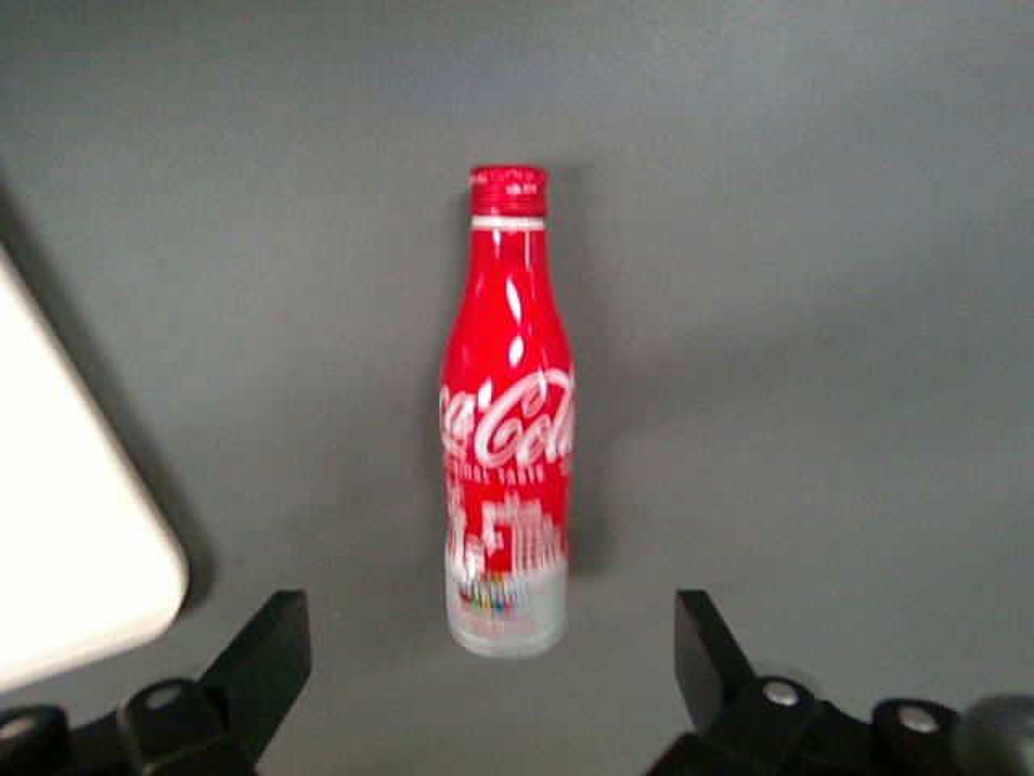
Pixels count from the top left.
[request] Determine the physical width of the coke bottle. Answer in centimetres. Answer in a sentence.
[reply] My estimate is 4.8 centimeters.
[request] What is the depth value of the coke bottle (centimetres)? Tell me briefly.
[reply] 21.1 centimeters, roughly.
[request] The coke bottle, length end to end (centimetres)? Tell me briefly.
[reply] Looks like 18.1 centimeters.
